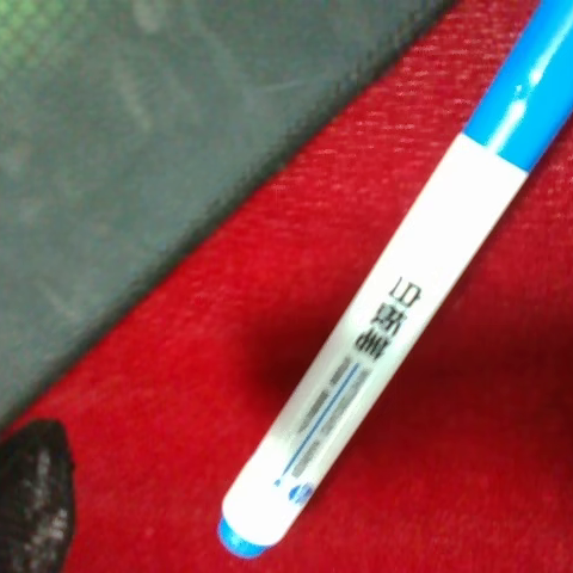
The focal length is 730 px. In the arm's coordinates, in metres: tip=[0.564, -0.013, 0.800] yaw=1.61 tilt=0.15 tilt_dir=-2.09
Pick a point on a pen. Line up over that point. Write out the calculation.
Pen: pixel (572, 36)
Spot straight below the gripper: (347, 384)
Gap right in the image ~ 0.037 m
Gap up in the image ~ 0.068 m
Image right, in the arm's axes = (cos(yaw), sin(yaw)) = (cos(1.61), sin(1.61)) = (-0.039, 0.999)
Image up, in the arm's axes = (-sin(yaw), cos(yaw)) = (-0.999, -0.039)
Move = gap right * image right + gap up * image up = 0.037 * (-0.039, 0.999) + 0.068 * (-0.999, -0.039) = (-0.069, 0.034) m
Goal = tip + move = (0.564, -0.013) + (-0.069, 0.034) = (0.495, 0.021) m
Length of the move = sqrt((-0.069)**2 + 0.034**2) = 0.077 m
Lined up before moving (within 0.02 m)? 0.077 >= 0.02, so no
